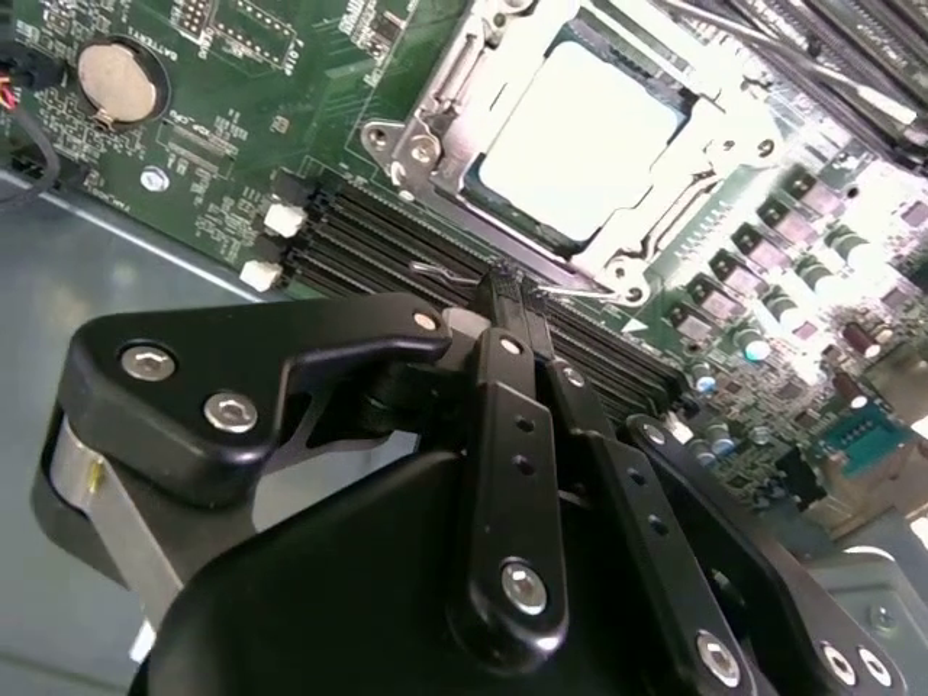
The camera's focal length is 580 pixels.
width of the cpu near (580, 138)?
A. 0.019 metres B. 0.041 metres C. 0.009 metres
B. 0.041 metres

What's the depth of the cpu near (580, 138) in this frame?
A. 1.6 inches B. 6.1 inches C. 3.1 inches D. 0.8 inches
B. 6.1 inches

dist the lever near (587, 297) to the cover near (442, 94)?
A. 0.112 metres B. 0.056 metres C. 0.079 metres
C. 0.079 metres

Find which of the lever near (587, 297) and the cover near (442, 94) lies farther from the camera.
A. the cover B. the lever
B. the lever

